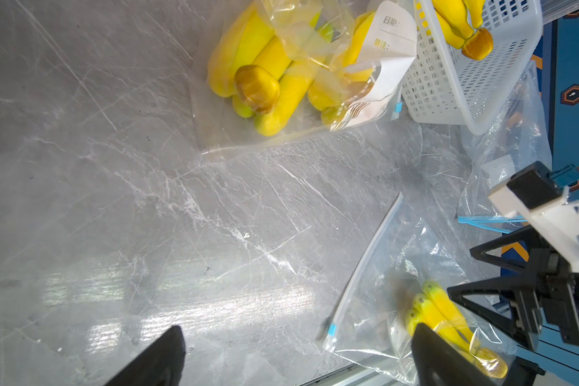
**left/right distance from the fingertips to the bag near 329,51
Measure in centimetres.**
Taken left-right from the claw, the bag near 329,51 is located 2.3 cm right.

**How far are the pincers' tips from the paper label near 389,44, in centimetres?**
The paper label near 389,44 is located 21.4 cm from the end effector's fingertips.

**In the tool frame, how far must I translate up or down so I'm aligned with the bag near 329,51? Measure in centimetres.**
The TCP, moving up or down in the tool frame to center on the bag near 329,51, needs to go 10.5 cm up.

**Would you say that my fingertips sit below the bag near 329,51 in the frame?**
Yes.

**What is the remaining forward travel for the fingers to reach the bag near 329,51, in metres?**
The approach-axis offset between the TCP and the bag near 329,51 is 0.150 m.

